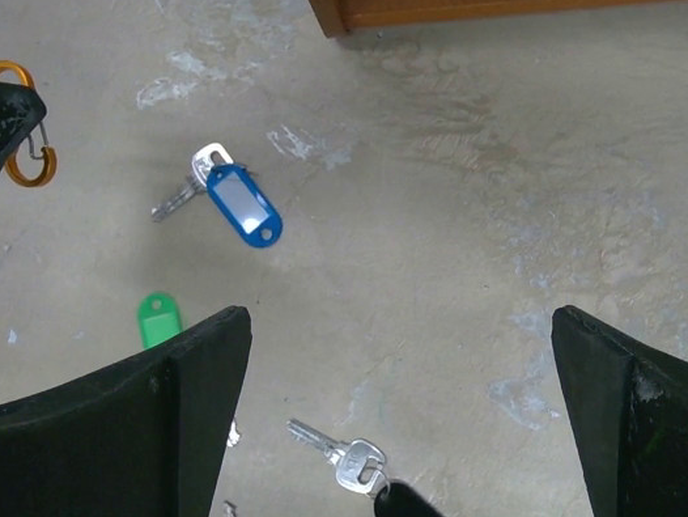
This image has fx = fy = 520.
[request] Would tapping the green-tagged key @ (157, 316) from the right move it closer to the middle of the image?
[reply] No
[request] In a mirror-image copy of this picture, where would the black-tagged key @ (404, 515) be relative to the blue-tagged key @ (236, 194): right or left?
[reply] Left
[request] Where would the blue-tagged key @ (236, 194) land, top or bottom, once the image is given a quarter-turn clockwise?
[reply] Top
[request] If a divider is placed between the black-tagged key @ (404, 515) and the green-tagged key @ (157, 316), on which side of it in the image does the black-tagged key @ (404, 515) end up, left or right?
[reply] Right
